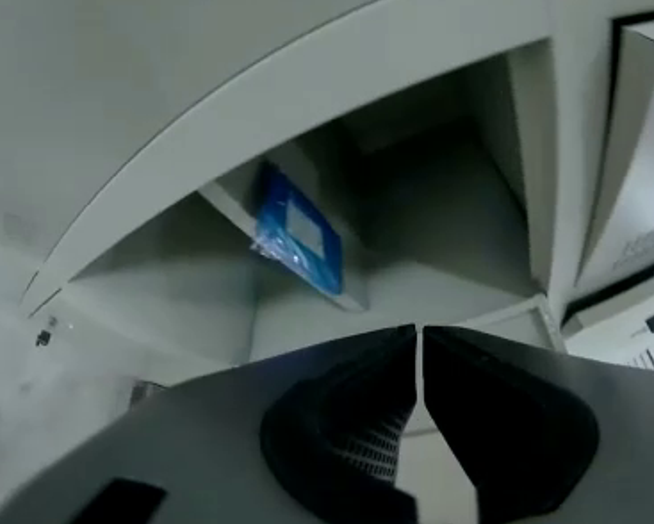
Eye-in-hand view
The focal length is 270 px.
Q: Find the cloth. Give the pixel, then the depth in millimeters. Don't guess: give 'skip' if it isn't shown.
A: skip
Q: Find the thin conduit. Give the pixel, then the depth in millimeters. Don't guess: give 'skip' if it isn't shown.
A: skip
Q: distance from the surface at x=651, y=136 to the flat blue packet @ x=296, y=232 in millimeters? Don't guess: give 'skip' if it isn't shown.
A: approximately 267mm
